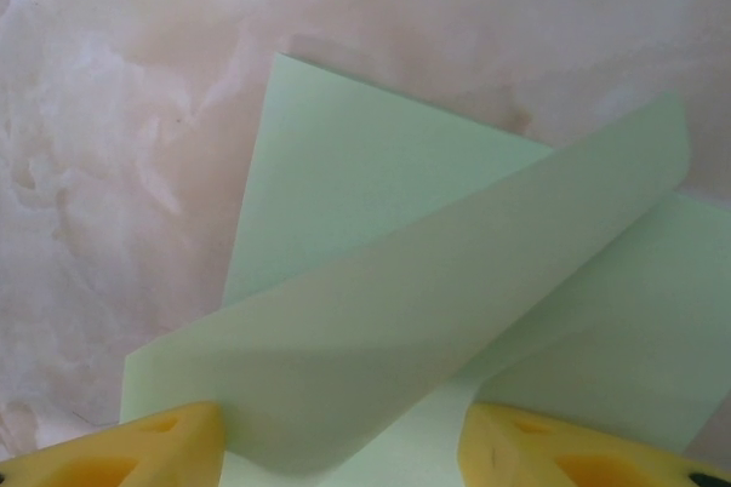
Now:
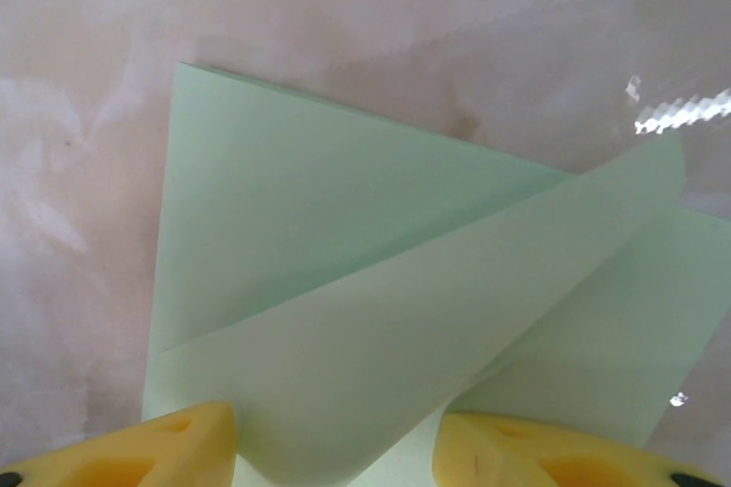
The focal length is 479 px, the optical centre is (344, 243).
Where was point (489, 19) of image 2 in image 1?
[548, 24]
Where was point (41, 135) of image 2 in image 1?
[159, 112]
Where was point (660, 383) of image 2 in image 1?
[696, 390]
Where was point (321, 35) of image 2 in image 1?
[397, 35]
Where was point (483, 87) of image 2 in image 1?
[537, 86]
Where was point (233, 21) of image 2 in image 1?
[324, 21]
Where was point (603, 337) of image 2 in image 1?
[637, 335]
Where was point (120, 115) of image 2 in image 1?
[223, 98]
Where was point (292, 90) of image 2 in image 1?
[367, 82]
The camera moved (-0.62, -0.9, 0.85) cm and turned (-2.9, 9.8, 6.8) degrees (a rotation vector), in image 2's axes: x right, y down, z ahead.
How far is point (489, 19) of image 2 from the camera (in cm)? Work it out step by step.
In image 1: (548, 24)
Lens distortion: small
Corrected for the turn = (548, 24) rotated by (2.9, -9.8, -6.8) degrees = (434, -11)
Shift in x = 434 − 489 = -55 px
Pixels from centre = 434 − 344 = 90 px
Depth = (focal length × move right − pixels from centre × move ahead) ÷ shift = (479 × (-0.62) − 90 × 0.85) ÷ (-55) = (-296.98 − 76.5) ÷ (-55) = -373.48 ÷ (-55) = 6.8 cm
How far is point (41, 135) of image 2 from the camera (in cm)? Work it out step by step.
In image 1: (159, 112)
Lens distortion: small
Corrected for the turn = (159, 112) rotated by (2.9, -9.8, -6.8) degrees = (36, 103)
Shift in y = 103 − 135 = -32 px
Pixels from centre = 103 − 243 = -140 px
Depth = (focal length × move down − pixels from centre × move ahead) ÷ shift = (479 × (-0.9) − (-140) × 0.85) ÷ (-32) = (-431.1 − (-119)) ÷ (-32) = -312.1 ÷ (-32) = 9.8 cm
